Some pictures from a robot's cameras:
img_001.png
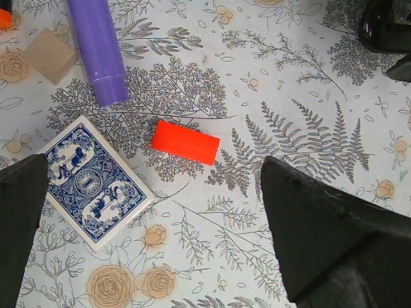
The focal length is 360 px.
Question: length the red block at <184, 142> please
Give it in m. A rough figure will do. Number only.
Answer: 0.06

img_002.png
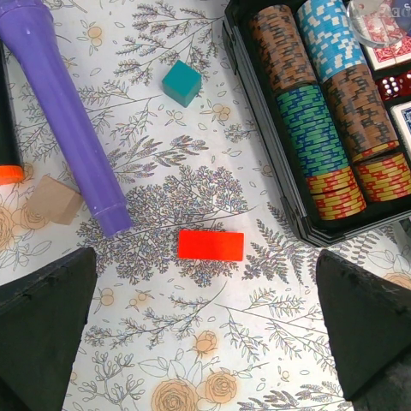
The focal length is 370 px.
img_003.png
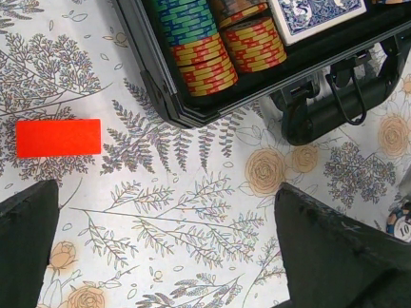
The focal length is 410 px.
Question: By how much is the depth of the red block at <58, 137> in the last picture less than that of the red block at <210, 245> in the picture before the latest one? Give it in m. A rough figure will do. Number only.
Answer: 0.04

